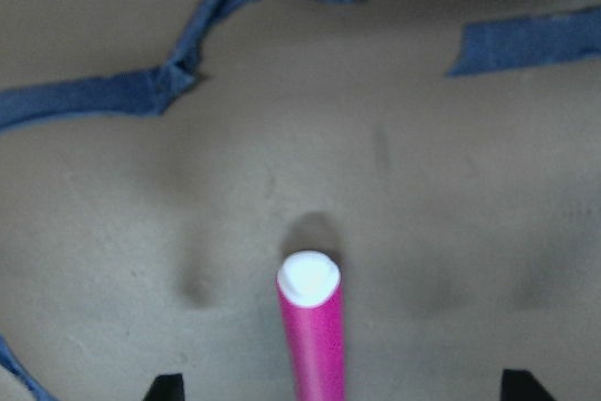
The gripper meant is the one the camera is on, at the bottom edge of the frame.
To face the pink pen located at (307, 277) head-on, the arm should shift in its camera frame up.
Compared with the jaws, the pink pen located at (307, 277) is off to the left.
